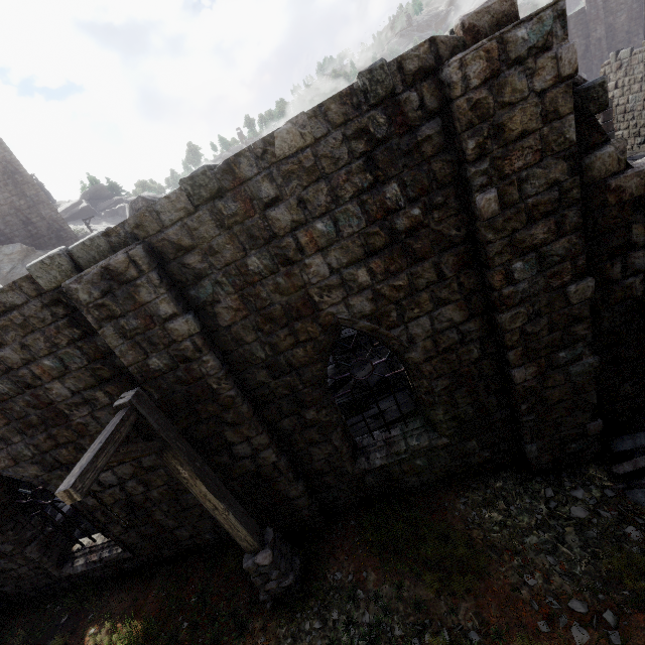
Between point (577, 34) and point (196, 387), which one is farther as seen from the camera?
point (577, 34)

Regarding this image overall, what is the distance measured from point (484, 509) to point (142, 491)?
6.74 meters

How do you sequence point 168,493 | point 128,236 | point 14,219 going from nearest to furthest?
1. point 128,236
2. point 168,493
3. point 14,219

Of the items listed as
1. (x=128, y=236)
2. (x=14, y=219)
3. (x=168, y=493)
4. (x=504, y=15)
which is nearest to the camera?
(x=504, y=15)

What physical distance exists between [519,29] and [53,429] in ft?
29.6

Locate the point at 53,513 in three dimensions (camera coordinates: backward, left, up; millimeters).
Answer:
(-9828, 8185, -5820)

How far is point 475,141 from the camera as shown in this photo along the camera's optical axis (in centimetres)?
384

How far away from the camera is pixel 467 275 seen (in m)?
4.86

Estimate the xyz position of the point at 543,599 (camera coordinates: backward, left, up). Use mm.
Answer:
(-4719, -3237, -4048)

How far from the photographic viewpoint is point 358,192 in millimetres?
4320

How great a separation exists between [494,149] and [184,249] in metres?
4.21

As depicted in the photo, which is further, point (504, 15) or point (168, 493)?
point (168, 493)

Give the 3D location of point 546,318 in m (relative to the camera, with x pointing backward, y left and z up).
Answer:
(-4.87, -3.38, 0.05)

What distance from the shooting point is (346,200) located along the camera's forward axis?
14.3ft

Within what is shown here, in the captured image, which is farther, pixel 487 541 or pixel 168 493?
pixel 168 493

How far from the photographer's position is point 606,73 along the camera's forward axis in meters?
17.1

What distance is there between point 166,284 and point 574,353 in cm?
635

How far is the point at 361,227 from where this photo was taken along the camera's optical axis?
451cm

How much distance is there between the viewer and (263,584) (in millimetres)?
5734

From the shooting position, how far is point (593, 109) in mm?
3975

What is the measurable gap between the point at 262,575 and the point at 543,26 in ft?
28.3

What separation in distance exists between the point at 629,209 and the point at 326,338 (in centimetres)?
471

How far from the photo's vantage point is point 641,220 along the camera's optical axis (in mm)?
4617
